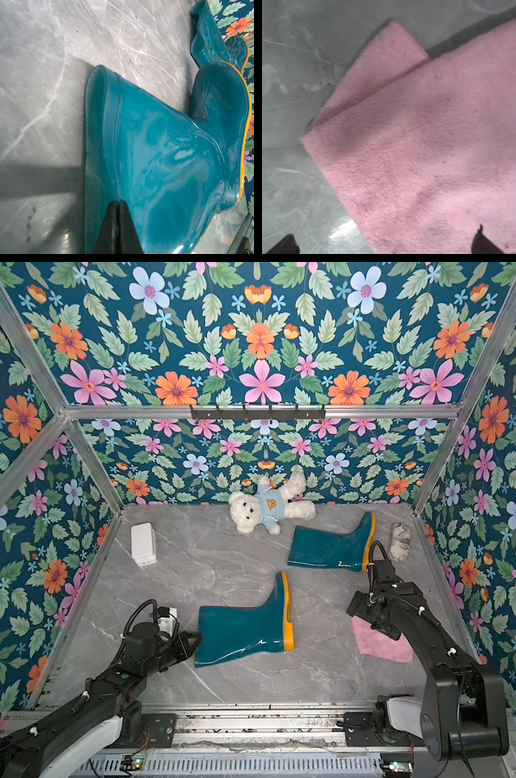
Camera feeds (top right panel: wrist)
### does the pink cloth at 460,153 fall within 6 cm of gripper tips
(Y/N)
N

